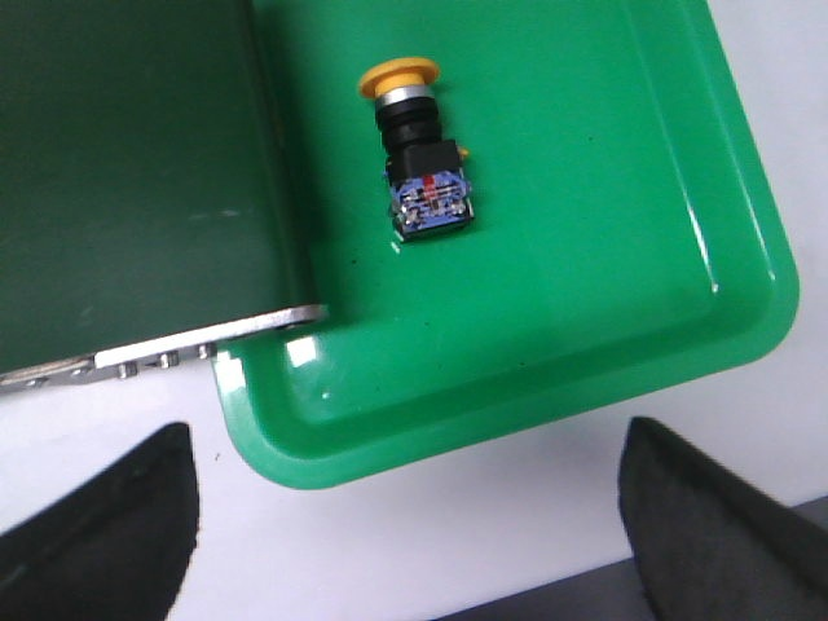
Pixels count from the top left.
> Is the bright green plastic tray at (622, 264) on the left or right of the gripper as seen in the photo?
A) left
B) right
B) right
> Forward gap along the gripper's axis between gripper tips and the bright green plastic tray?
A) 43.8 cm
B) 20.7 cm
B) 20.7 cm
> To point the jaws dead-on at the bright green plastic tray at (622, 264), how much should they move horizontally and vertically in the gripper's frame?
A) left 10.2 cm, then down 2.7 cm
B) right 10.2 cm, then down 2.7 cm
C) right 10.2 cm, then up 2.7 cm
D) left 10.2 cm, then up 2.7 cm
B) right 10.2 cm, then down 2.7 cm
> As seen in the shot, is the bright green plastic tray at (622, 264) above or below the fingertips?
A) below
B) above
B) above
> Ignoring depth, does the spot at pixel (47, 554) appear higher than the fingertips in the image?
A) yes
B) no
B) no
